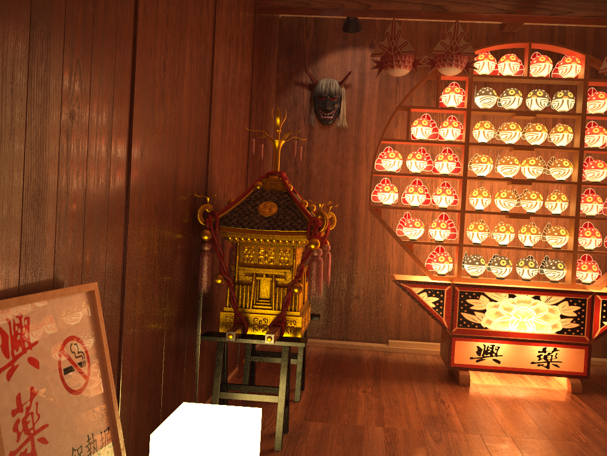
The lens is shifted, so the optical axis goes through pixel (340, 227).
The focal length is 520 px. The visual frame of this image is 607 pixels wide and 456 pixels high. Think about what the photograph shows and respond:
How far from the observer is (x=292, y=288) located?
233cm

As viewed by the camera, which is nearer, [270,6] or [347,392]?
[347,392]

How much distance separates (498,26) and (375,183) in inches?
59.6

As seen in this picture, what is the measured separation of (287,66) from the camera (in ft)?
13.4

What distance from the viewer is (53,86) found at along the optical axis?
1.27m

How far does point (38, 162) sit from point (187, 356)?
1.35 meters

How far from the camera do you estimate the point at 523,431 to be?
8.41 ft

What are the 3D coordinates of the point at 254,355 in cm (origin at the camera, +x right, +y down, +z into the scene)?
(-49, 72, 296)

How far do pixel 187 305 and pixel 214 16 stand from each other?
1.35 meters

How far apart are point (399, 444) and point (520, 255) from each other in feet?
7.06

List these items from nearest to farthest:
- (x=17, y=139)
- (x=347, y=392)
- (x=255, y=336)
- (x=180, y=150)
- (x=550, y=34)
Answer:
1. (x=17, y=139)
2. (x=180, y=150)
3. (x=255, y=336)
4. (x=347, y=392)
5. (x=550, y=34)

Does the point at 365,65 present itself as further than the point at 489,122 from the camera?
Yes

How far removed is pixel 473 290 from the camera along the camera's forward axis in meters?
3.29

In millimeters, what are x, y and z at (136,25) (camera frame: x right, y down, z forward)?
(-652, -647, 1675)

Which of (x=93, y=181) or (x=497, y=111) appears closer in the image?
(x=93, y=181)

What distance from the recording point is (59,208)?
1324 millimetres

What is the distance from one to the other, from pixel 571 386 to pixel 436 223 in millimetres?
1291

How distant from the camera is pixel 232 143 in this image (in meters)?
2.92

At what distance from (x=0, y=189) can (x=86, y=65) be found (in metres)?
0.47

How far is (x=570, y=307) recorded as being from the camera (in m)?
3.26

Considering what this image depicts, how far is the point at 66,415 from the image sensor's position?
1.21 meters

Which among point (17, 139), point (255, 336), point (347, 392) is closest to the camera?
point (17, 139)

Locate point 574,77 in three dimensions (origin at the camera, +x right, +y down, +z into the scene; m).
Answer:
(1.56, -1.00, 3.48)
